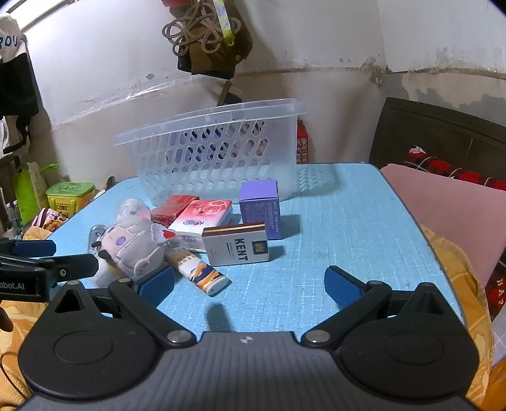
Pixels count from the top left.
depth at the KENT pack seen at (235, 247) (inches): 8.0
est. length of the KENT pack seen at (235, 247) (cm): 5.5
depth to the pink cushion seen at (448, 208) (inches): 19.4
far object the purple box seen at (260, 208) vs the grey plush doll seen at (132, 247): purple box
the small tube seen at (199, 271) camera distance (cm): 19.6
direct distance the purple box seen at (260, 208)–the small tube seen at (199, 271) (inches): 3.2
